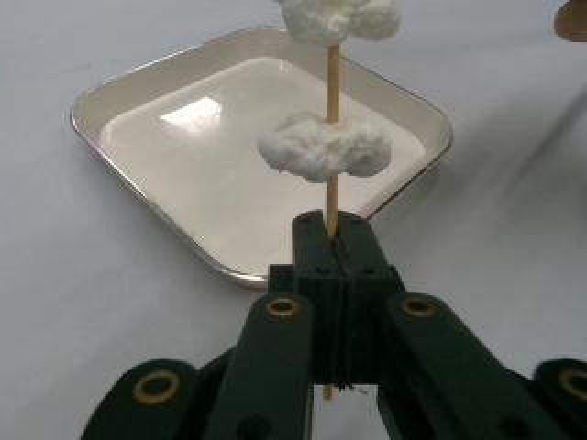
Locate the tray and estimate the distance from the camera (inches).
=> <200, 173>, 7.5 inches
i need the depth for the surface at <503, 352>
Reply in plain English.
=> The distance between the lens and the surface at <503, 352> is 5.9 inches.
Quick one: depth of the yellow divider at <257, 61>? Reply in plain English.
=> This photo doesn't show any yellow divider.
